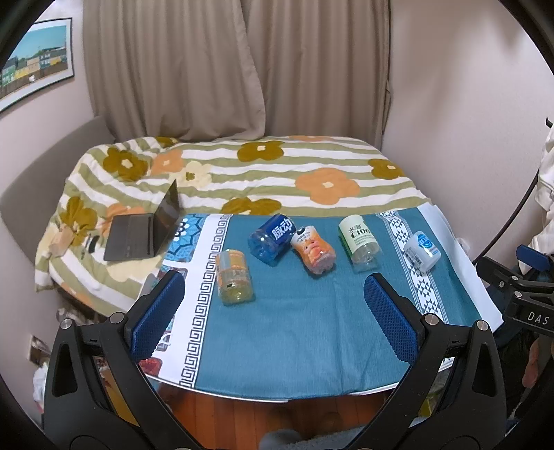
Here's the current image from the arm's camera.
Ranking the spot at pixel (108, 268) and the spot at pixel (249, 72) by distance from the camera, which comes out farther?
[1] the spot at pixel (108, 268)
[2] the spot at pixel (249, 72)
Answer: [2]
Please report the distance between the lens and the spot at pixel (420, 128).
[1] 44.5 cm
[2] 211.2 cm
[3] 96.9 cm
[4] 460.0 cm
Answer: [3]
From where this photo was taken, how far away is the spot at pixel (322, 51)?
[1] 219.3 cm
[2] 109.7 cm
[3] 438.3 cm
[4] 875.8 cm
Answer: [2]
Along the viewing direction, how far away is the spot at pixel (350, 181)?
[1] 189.9 cm
[2] 96.0 cm
Answer: [2]
What is the distance between the camera and the spot at pixel (172, 161)?
[1] 78.4 cm
[2] 167.1 cm
[3] 53.7 cm
[4] 114.5 cm
Answer: [4]
